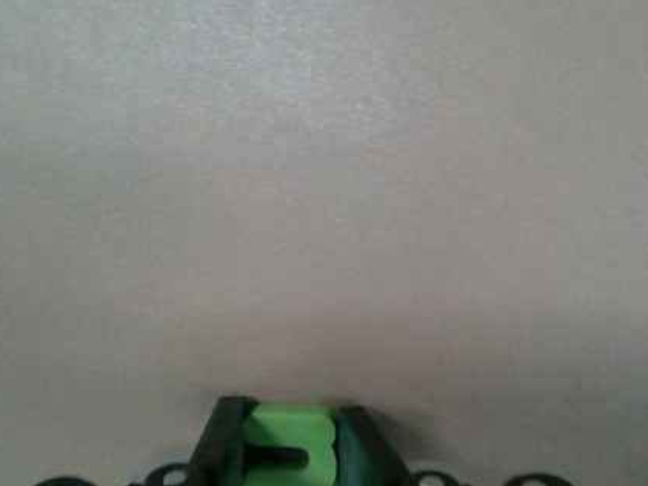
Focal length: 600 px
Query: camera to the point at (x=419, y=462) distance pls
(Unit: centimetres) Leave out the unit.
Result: 15.6
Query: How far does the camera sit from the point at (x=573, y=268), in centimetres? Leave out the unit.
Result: 14.9
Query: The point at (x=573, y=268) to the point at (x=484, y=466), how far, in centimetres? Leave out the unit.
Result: 5.6
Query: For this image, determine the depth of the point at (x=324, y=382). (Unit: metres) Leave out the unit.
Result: 0.158
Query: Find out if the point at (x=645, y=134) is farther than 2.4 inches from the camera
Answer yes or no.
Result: Yes.
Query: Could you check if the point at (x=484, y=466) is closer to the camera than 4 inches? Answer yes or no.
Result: No.
